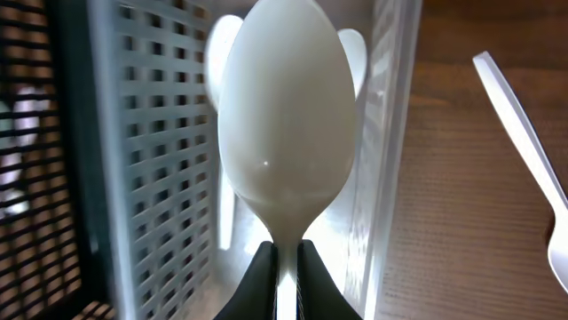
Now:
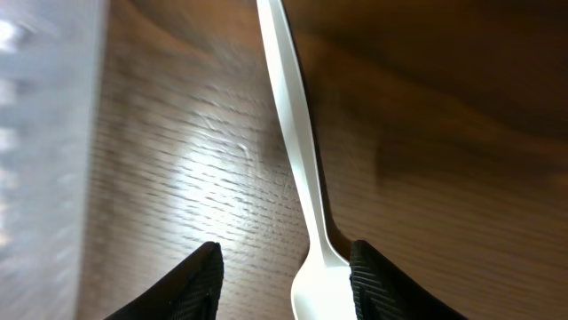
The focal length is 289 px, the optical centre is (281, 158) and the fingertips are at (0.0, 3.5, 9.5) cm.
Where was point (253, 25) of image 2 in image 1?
[473, 78]
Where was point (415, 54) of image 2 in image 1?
out of view
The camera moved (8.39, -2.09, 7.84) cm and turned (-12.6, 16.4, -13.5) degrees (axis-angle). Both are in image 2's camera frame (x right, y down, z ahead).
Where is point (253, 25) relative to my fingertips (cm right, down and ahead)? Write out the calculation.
Match in image 1: (473, 78)
Lens distortion: small
Corrected for the turn = (473, 78) rotated by (12.6, -16.4, 13.5) degrees = (398, 58)
Parallax in x = 398 − 253 = 145 px
Pixels from centre = 398 − 281 = 117 px
Depth = (focal length × move right − pixels from centre × move ahead) / parallax = (289 × 8.39 − 117 × 7.84) / 145 = (2424.71 − 917.28) / 145 = 1507.43 / 145 = 10.4 cm
Right of the camera = (x − centre x) × depth / focal length = (253 − 281) × 10.4 / 289 = -1.0 cm
Down from the camera = (y − centre y) × depth / focal length = (25 − 158) × 10.4 / 289 = -4.8 cm
From the fingertips = (right, down, depth) − fingertips = (-1.0, -4.8, 10.4) − (0.0, 3.5, 9.5) = (-1.0, -8.3, 0.9) cm
Between the fingers? no
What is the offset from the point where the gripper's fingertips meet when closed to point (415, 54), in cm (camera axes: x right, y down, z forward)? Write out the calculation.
Match in image 1: out of view, so can't triangulate
Depth by eye ≈ 10.1 cm
Right of the camera = (x − centre x) × depth / focal length = (415 − 281) × 10.1 / 289 = 4.7 cm
Down from the camera = (y − centre y) × depth / focal length = (54 − 158) × 10.1 / 289 = -3.6 cm
From the fingertips = (right, down, depth) − fingertips = (4.7, -3.6, 10.1) − (0.0, 3.5, 9.5) = (4.7, -7.1, 0.6) cm
Between the fingers? no
